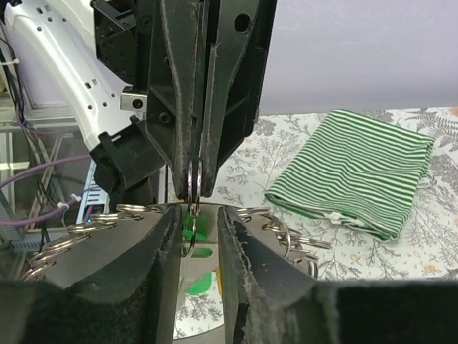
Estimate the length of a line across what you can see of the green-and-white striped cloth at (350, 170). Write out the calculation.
Actual size ≈ 18.6 cm
Edge pixels: (298, 154), (416, 191)
Size in the image = √((416 - 298)² + (191 - 154)²) = 124 px
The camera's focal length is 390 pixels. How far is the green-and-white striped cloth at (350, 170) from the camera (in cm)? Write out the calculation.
Distance = focal length · actual size / size in the image = 390 · 18.6 / 124 = 58.5 cm
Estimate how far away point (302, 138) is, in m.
0.710
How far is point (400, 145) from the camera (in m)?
0.664
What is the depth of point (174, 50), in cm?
16.6
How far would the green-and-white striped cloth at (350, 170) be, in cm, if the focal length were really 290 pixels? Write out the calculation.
Distance = focal length · actual size / size in the image = 290 · 18.6 / 124 = 43.5 cm
